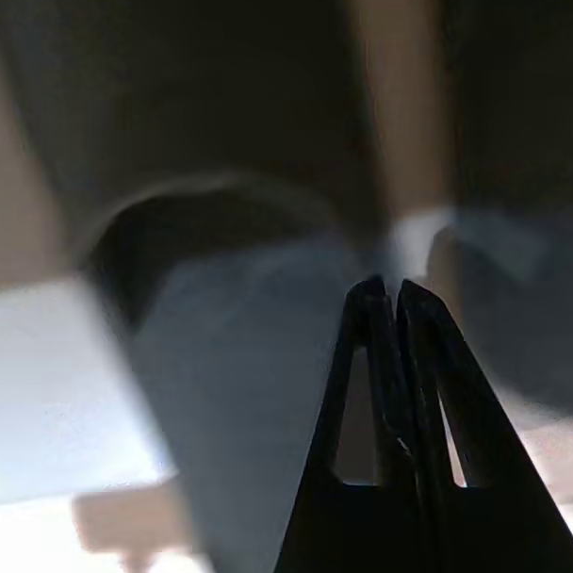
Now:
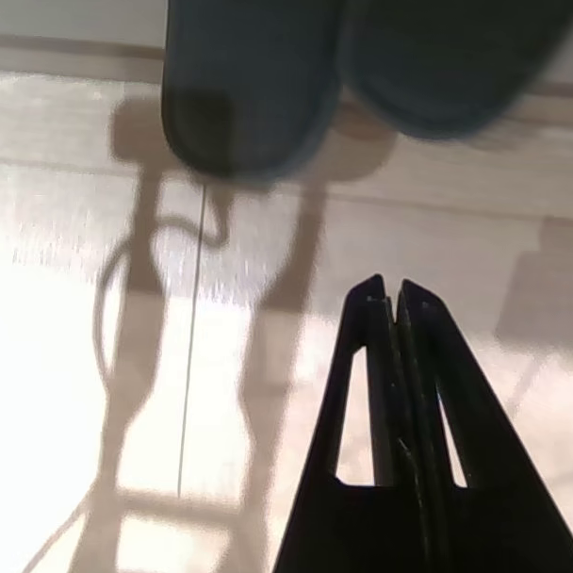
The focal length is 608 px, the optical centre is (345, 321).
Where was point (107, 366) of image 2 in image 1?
out of view
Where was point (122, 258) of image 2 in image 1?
out of view
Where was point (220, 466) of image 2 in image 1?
out of view
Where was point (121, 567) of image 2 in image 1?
out of view
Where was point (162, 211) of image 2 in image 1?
out of view
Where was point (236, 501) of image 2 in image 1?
out of view
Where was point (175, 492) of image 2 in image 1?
out of view
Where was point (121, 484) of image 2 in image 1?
out of view
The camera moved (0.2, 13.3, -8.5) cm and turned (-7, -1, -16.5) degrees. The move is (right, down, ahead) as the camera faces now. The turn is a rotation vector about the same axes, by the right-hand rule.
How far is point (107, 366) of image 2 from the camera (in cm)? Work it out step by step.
Same point in image 1: out of view, so can't triangulate
Depth ≈ 37.8 cm
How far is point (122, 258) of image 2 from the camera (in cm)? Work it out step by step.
Same point in image 1: out of view, so can't triangulate
Depth ≈ 36.9 cm
